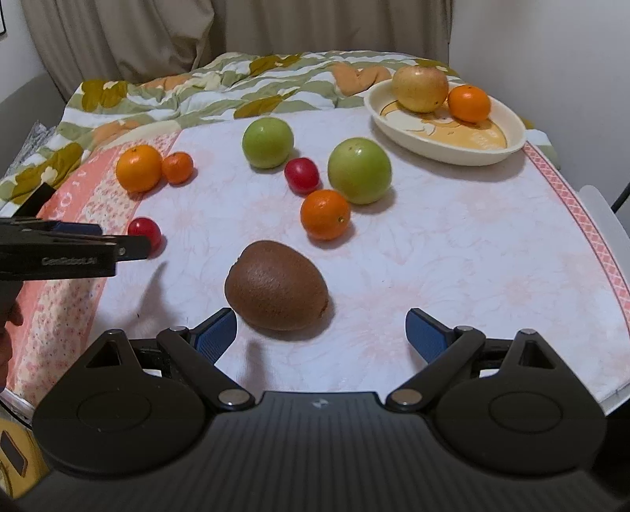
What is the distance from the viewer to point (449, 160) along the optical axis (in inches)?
10.05

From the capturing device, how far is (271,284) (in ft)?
0.533

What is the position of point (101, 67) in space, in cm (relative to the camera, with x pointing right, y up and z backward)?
(-114.6, 92.6, -101.8)

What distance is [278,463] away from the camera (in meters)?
0.039

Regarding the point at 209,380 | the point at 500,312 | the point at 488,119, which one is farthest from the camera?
the point at 488,119

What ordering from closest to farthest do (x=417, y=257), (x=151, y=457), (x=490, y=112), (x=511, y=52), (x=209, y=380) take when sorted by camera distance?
(x=151, y=457) < (x=209, y=380) < (x=417, y=257) < (x=490, y=112) < (x=511, y=52)

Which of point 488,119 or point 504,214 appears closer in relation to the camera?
point 504,214

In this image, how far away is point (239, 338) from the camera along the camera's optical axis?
180mm

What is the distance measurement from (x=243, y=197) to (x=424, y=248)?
0.166m

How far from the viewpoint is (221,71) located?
3.341ft

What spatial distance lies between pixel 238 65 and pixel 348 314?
3.928ft

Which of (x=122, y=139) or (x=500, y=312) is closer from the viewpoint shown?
(x=500, y=312)

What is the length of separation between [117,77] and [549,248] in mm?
1772

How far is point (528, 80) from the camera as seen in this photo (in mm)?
659

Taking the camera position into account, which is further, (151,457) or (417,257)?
(417,257)

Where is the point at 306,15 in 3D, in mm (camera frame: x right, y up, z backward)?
(-60, 1083, -1097)

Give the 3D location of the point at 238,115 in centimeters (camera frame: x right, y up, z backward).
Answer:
(-22.4, 35.6, -74.7)

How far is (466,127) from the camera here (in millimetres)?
317

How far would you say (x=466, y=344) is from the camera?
0.258 feet

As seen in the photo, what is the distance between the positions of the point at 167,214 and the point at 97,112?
1.023 m

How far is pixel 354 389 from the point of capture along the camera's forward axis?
6.11 inches

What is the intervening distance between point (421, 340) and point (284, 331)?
9.3cm

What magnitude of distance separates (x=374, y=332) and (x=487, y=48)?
1.198 meters
